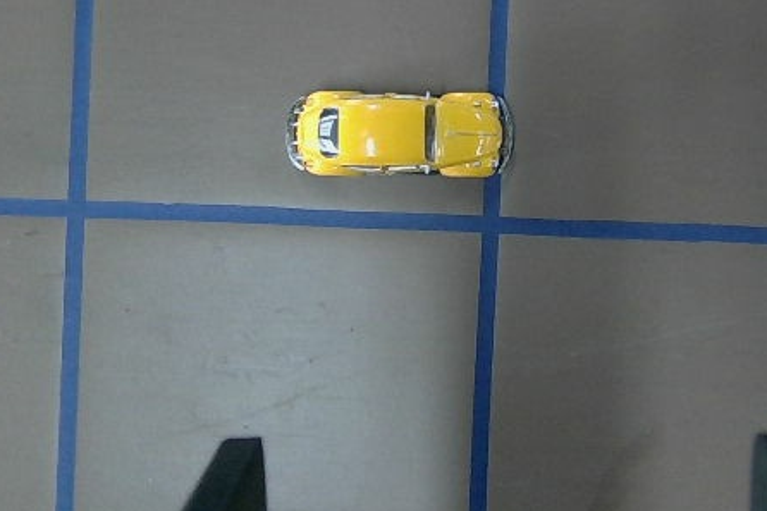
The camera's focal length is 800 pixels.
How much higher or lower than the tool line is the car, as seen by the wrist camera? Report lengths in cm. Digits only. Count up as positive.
4.7
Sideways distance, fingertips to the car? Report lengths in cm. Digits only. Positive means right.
-7.2
